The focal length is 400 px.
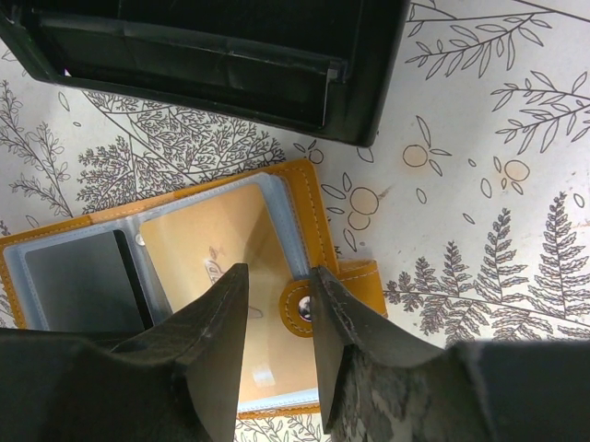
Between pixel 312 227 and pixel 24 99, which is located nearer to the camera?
pixel 312 227

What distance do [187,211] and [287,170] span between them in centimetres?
4.3

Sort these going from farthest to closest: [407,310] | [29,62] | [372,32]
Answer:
[407,310] → [29,62] → [372,32]

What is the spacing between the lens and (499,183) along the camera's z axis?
0.460ft

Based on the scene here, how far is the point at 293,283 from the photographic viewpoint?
0.501ft

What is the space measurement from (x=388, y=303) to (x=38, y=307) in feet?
0.517

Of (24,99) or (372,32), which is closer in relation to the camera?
(372,32)

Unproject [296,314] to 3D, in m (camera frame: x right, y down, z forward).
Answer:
(0.000, 0.037, 0.155)

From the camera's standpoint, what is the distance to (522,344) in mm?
35

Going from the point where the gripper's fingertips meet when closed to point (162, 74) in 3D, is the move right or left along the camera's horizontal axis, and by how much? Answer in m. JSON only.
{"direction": "left", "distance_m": 0.034}

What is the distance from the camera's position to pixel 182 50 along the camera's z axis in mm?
110

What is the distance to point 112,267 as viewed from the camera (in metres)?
0.167

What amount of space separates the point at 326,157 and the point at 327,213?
2.1cm

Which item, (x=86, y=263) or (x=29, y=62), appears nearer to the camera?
(x=29, y=62)

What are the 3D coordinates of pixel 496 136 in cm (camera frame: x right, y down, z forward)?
(6.8, -2.9, 13.8)

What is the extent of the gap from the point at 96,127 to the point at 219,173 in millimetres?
59

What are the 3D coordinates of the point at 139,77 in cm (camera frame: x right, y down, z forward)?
(-4.9, -4.5, 12.5)

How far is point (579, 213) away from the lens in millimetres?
137

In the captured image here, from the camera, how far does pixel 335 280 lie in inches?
4.91

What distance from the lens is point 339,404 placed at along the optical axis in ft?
0.249

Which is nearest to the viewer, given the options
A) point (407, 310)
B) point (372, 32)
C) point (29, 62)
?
point (372, 32)

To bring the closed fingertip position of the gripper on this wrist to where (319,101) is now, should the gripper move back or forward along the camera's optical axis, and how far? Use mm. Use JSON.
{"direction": "back", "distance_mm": 38}

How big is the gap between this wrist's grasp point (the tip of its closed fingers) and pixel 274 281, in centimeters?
0.7

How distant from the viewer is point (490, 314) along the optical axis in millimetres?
148

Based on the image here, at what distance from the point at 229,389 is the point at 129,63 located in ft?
0.326

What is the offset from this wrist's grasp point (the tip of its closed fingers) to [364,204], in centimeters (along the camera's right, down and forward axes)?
(3.2, -2.6, 0.2)

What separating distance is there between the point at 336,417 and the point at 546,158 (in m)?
0.112
